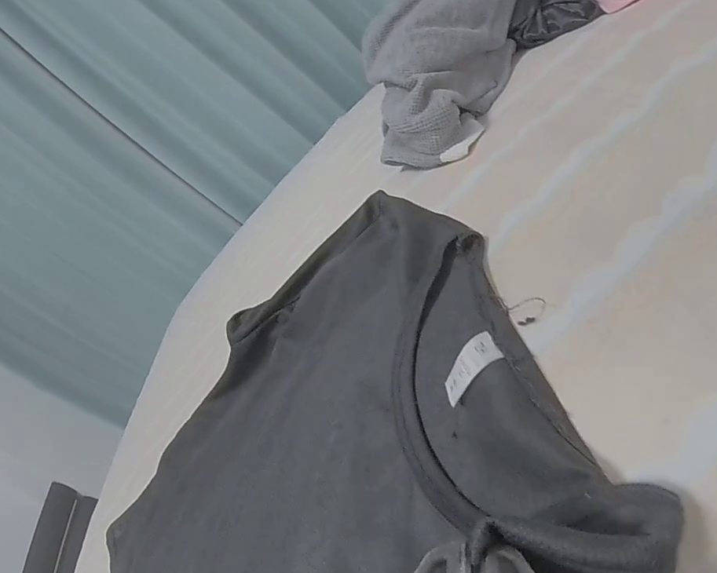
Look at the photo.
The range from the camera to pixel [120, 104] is 1.422 m.
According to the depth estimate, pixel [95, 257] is 1.755 m from the camera.
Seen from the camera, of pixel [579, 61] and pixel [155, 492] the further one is pixel [155, 492].
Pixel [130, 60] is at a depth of 1.343 m.
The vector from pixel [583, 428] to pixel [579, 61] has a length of 0.303 m.
